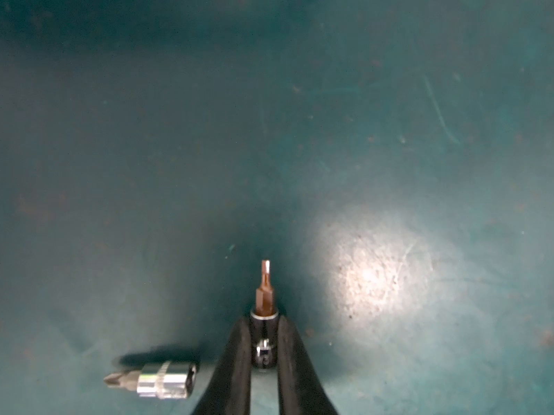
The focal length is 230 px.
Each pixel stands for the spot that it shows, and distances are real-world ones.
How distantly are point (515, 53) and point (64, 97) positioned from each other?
0.16m

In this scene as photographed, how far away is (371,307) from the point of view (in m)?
0.10

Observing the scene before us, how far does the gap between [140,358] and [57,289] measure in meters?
0.04

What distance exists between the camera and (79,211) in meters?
0.09

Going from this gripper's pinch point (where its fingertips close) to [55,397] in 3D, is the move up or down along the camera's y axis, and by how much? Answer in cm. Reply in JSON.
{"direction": "down", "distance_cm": 3.0}

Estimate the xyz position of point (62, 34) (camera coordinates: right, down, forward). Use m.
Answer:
(-0.079, -0.060, 0.081)

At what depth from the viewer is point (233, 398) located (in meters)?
0.06

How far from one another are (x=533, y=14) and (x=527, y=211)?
64mm

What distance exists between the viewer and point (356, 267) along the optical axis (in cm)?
9.4

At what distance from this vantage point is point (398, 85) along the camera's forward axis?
0.08m

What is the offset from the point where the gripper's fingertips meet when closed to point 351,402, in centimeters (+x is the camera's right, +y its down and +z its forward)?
(3.6, 2.8, 0.5)

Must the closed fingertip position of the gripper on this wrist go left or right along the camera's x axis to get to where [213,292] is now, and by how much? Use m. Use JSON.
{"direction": "left", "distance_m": 0.022}

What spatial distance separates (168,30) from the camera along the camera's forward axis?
0.08 m

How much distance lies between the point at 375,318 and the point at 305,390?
47mm

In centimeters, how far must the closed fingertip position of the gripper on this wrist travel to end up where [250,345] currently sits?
1.5

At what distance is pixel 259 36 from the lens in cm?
8.2

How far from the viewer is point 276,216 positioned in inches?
3.56

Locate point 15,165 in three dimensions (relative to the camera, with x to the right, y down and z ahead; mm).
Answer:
(-103, -15, 87)

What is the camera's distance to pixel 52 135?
0.09 m

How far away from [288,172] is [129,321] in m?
0.09

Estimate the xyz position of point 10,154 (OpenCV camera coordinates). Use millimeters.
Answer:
(-105, -20, 86)

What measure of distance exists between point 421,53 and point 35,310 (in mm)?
178
